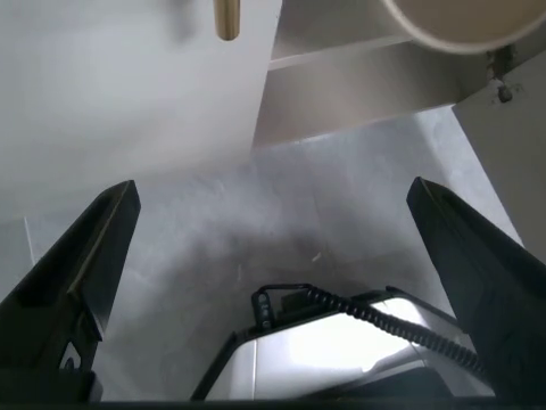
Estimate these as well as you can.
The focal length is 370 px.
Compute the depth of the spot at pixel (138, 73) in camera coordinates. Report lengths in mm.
256 millimetres
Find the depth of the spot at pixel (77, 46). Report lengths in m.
0.205 metres
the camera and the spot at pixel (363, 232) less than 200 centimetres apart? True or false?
True
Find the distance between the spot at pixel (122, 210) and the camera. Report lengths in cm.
16.6 centimetres
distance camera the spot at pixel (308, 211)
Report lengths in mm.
764 millimetres
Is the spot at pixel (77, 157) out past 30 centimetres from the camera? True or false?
True
